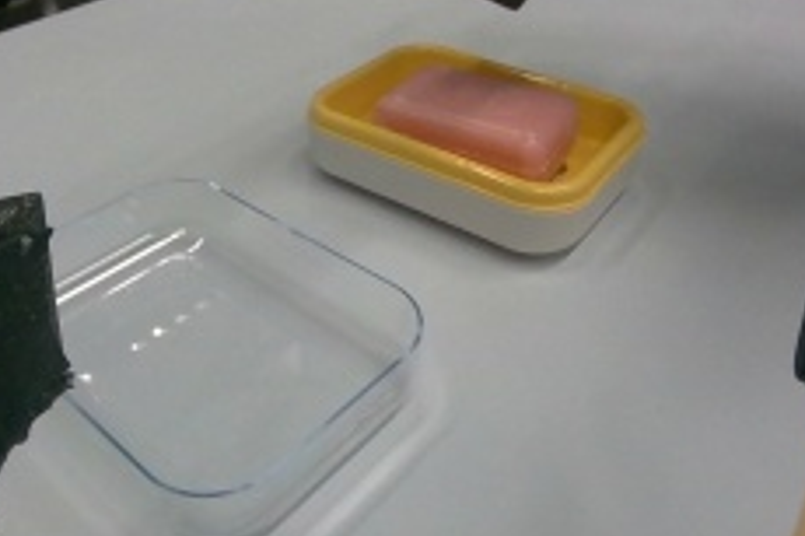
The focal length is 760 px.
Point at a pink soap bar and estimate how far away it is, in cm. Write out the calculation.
Location: (498, 120)
Opposite edges: (399, 87), (569, 143)
Apparent span = sqrt((569 - 399)**2 + (143 - 87)**2) = 179 px
Real span ~ 7.6 cm
Depth = focal length * real span / apparent span = 760 * 7.6 / 179 = 32.3 cm
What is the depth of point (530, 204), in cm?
27.9
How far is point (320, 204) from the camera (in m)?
0.333
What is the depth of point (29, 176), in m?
0.355
